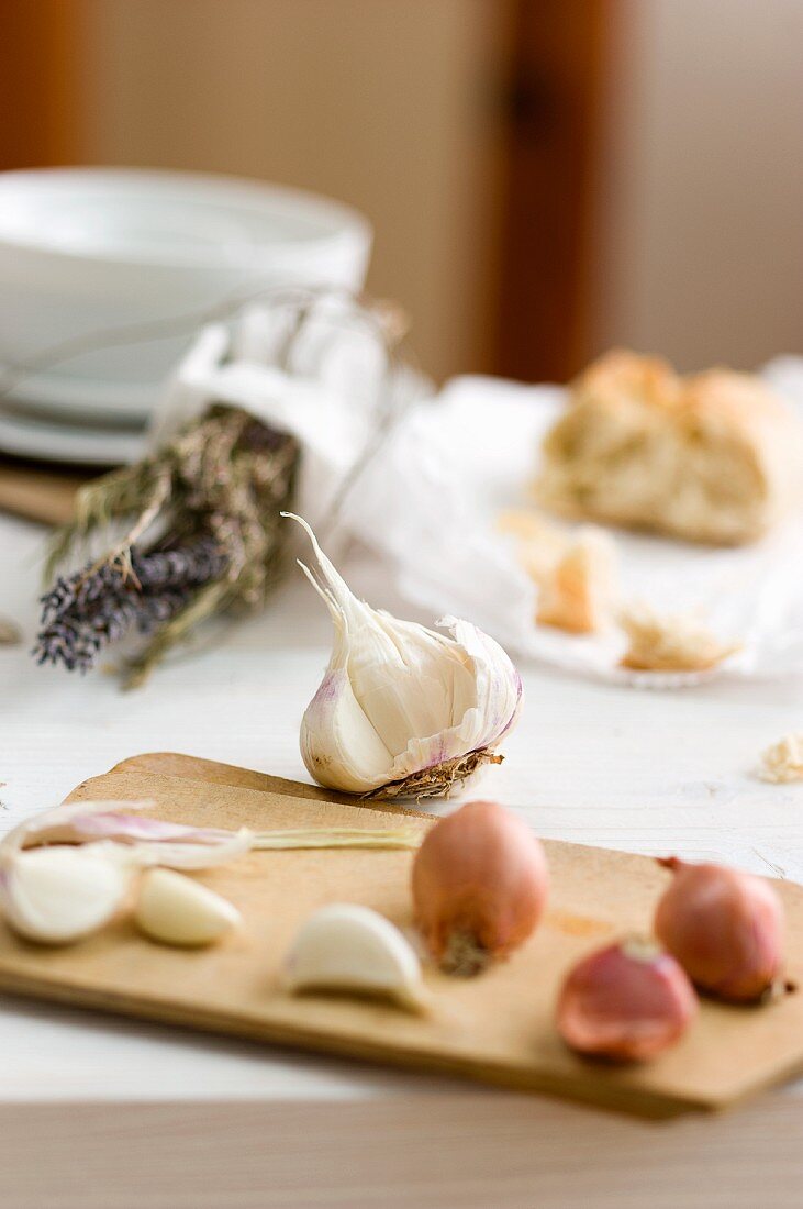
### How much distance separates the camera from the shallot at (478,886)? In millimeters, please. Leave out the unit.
443

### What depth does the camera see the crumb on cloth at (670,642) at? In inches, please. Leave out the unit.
24.4

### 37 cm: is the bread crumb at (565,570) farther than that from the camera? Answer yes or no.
Yes

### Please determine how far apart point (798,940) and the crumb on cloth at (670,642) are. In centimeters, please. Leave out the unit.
17.3

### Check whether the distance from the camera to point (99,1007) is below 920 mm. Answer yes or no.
Yes

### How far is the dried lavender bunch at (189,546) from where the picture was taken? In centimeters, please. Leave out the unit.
62.0

